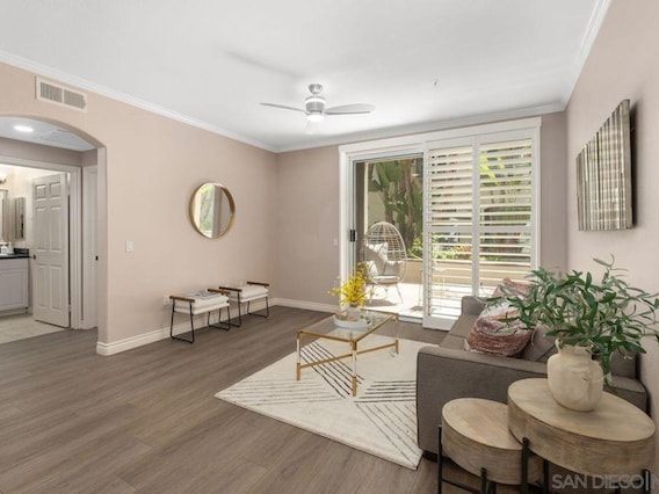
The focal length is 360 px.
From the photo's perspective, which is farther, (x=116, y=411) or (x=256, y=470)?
(x=116, y=411)

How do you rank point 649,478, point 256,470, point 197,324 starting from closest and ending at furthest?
point 649,478
point 256,470
point 197,324

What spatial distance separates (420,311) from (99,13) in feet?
16.3

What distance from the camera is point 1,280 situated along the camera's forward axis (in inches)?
206

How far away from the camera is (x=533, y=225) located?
416 centimetres

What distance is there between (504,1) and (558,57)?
3.59ft

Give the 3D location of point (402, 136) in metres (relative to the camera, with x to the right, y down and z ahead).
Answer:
(1.00, -1.53, 4.97)

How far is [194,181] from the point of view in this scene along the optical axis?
180 inches

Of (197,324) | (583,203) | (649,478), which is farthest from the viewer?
(197,324)

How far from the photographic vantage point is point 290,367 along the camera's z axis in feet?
11.0

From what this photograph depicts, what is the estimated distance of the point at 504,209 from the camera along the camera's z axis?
428 cm

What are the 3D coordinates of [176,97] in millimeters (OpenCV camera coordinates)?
(-1641, -1601, 3801)

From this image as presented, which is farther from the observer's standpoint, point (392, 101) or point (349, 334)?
point (392, 101)

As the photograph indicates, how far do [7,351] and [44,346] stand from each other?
31 centimetres

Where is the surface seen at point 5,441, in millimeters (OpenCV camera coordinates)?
(-1982, 1187, 2133)

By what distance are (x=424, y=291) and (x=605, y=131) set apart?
9.84ft

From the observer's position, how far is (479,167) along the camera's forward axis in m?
4.39

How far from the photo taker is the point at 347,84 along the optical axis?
11.4ft

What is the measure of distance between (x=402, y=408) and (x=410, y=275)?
339cm

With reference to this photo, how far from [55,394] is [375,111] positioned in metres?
4.15

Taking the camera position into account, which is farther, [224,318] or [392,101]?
[224,318]

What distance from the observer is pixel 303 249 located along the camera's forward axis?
19.2 feet

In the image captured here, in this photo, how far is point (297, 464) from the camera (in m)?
1.99
